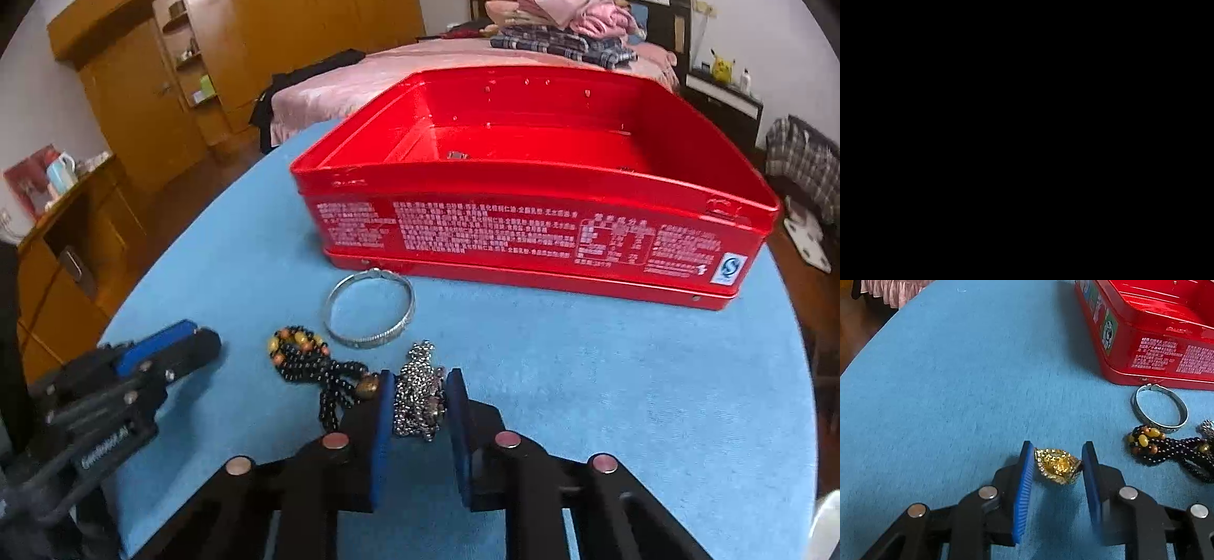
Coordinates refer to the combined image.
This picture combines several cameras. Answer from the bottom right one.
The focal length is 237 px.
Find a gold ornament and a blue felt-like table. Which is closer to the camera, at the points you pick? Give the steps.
Gold ornament: at (1057, 467), depth ≈ 12.2 cm
Blue felt-like table: at (933, 379), depth ≈ 17.0 cm
Depths: 12.2 < 17.0
Answer: gold ornament
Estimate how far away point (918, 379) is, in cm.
16.8
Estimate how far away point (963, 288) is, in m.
0.305
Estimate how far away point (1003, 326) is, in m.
0.236
